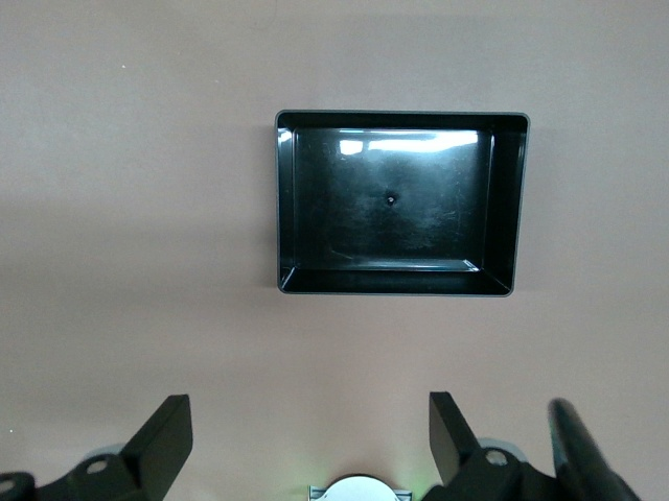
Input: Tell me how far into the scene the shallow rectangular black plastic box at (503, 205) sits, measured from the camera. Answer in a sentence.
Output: It's roughly 57.4cm from the lens.
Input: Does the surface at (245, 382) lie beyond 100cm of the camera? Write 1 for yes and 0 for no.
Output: 0
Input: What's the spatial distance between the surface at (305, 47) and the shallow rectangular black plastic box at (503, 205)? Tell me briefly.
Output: Just about 36.4cm.
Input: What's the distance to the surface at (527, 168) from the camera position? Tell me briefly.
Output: 60.9cm from the camera.
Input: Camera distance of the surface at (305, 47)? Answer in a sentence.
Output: I'd say 58.3cm.
